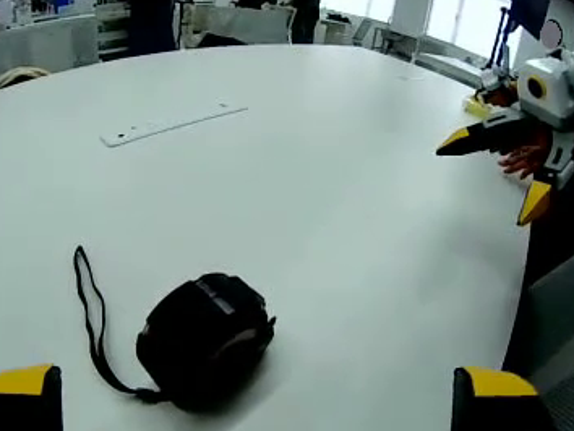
Relative to the camera, the tape measure seen at (x=208, y=336) sits at a depth of 170 mm.
The camera sees the point at (x=263, y=321) at a depth of 209 mm.
Of the two, the point at (x=362, y=65) and the point at (x=169, y=204), the one nearest the camera is the point at (x=169, y=204).
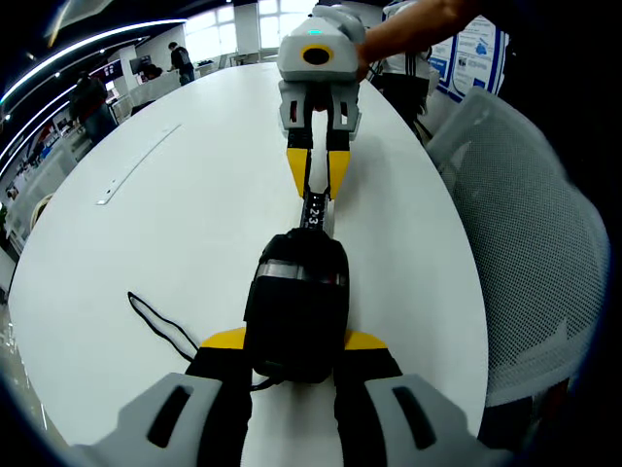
Relative to the camera, the black tape measure seen at (x=296, y=311) sits at a depth of 80 mm.
The camera sees the point at (x=222, y=214) at a depth of 215 mm.
Of the two, the point at (x=347, y=195) and the point at (x=215, y=307), the one nearest the camera is the point at (x=215, y=307).
